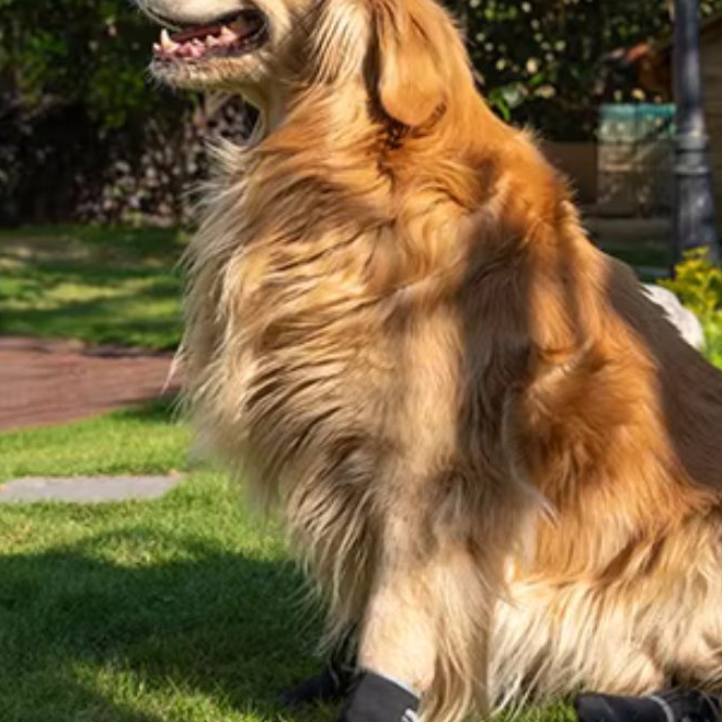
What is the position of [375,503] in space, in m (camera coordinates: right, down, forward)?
(0.03, 0.29, 3.57)

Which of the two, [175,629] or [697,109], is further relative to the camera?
[697,109]

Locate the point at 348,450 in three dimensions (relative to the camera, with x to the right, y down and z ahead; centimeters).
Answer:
(-2, 18, 359)

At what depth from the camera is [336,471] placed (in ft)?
11.9

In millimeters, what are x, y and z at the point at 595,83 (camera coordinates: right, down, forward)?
(3000, -3549, 22452)

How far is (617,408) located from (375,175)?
0.69 metres

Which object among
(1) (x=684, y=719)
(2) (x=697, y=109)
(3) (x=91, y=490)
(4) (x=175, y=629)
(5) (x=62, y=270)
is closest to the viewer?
(1) (x=684, y=719)

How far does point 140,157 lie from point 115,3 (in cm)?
313

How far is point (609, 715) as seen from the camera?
3.52 meters

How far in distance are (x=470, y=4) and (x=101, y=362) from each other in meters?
10.4

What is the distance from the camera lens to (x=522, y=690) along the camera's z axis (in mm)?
3770

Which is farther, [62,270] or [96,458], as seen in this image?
[62,270]

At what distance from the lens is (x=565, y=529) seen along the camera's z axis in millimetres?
3612

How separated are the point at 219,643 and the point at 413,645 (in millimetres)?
1023

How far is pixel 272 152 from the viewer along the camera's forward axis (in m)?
3.73

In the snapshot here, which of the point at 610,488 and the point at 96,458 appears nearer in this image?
the point at 610,488

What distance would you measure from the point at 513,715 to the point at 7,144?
21.4 meters

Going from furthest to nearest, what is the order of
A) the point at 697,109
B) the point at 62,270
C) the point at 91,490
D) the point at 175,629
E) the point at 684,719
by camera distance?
the point at 62,270, the point at 697,109, the point at 91,490, the point at 175,629, the point at 684,719

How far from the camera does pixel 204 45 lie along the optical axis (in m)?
3.84

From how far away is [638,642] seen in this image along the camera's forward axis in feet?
12.0

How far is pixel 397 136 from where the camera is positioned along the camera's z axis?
11.8ft

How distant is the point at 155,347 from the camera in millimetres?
12283

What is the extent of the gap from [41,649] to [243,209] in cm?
131
